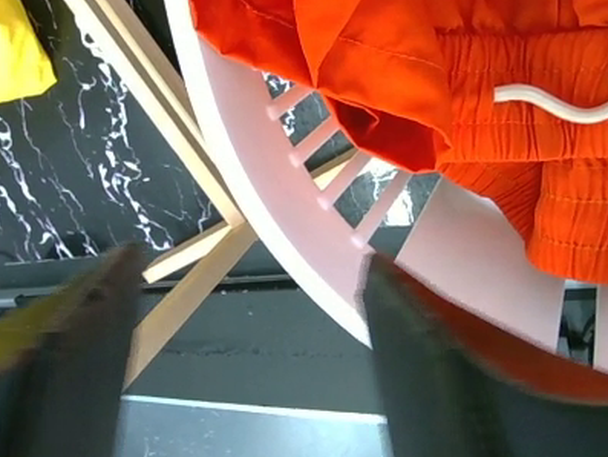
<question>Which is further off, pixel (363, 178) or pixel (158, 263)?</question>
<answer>pixel (158, 263)</answer>
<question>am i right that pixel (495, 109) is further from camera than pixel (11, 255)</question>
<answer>No.</answer>
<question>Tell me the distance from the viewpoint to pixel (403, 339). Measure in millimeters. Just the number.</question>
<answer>118</answer>
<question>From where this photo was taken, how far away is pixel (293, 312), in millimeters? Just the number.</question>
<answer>475</answer>
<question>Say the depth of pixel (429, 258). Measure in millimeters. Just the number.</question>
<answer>273</answer>
